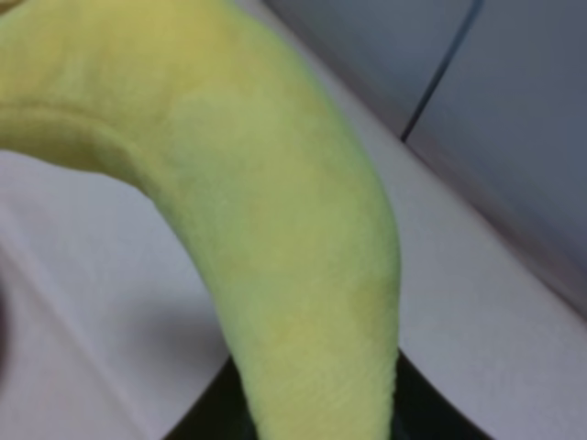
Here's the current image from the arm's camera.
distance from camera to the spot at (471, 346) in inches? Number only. 11.0
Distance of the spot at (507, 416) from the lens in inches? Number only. 10.7
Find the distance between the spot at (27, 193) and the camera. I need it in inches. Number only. 11.4
